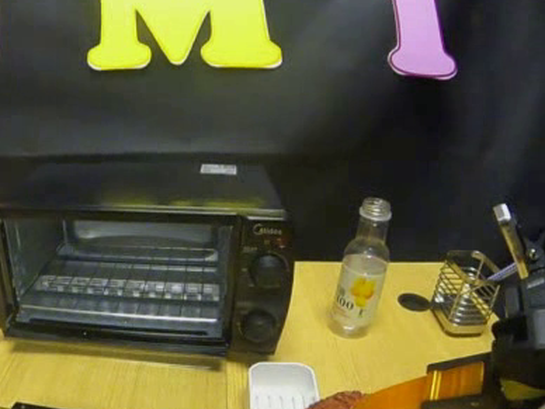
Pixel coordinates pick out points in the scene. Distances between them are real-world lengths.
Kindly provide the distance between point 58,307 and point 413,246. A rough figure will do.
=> 67 cm.
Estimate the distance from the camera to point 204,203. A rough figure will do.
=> 43 cm.
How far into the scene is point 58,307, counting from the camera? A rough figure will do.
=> 44 cm.
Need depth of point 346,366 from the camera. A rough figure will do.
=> 48 cm.
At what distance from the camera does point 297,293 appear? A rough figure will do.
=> 63 cm.
